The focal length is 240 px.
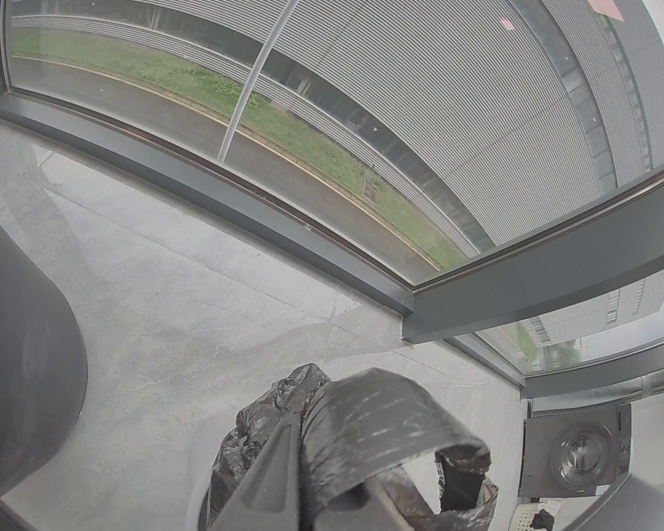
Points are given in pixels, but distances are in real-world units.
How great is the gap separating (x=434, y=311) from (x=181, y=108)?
78.4cm

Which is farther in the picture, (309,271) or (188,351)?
(309,271)

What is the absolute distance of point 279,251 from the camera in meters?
0.545

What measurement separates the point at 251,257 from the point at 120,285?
0.882 ft

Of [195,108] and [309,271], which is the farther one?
[309,271]

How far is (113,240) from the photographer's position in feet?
1.074

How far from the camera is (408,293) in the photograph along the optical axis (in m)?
0.709

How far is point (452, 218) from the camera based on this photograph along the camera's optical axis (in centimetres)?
53.2

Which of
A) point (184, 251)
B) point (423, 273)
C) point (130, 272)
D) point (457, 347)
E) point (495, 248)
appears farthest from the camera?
point (457, 347)

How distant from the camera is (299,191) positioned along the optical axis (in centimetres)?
52.9

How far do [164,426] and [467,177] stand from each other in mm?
724

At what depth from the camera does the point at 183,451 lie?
0.264 metres

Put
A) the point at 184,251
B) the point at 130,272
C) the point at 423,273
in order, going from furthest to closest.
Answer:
the point at 423,273 → the point at 184,251 → the point at 130,272

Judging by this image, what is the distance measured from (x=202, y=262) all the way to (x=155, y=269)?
9.1 centimetres

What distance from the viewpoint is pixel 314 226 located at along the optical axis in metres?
0.578

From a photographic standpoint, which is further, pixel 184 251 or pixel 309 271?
pixel 309 271

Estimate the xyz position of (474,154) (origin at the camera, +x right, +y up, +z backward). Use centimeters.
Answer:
(27.0, 21.2, -39.9)

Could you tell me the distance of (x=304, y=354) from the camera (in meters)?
0.478

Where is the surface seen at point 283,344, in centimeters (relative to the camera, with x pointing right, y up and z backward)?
(-9.9, -16.1, -45.9)

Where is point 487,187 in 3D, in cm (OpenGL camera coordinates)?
(32.3, 16.8, -44.5)

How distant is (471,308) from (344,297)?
0.329 meters

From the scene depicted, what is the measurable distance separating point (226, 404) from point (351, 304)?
386 mm

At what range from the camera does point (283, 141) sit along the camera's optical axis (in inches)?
17.21
